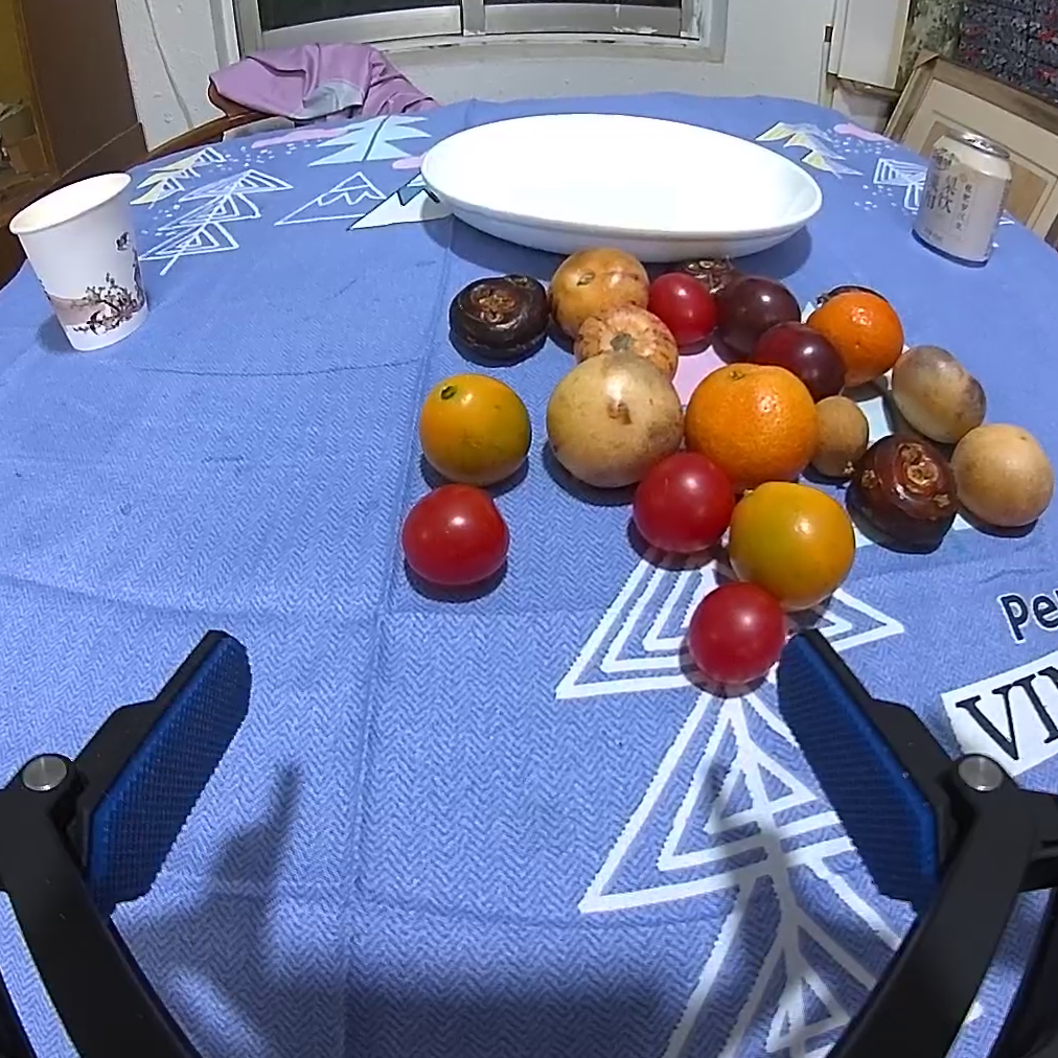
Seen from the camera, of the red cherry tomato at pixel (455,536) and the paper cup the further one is the paper cup.
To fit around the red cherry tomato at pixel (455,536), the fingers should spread 0.030 m.
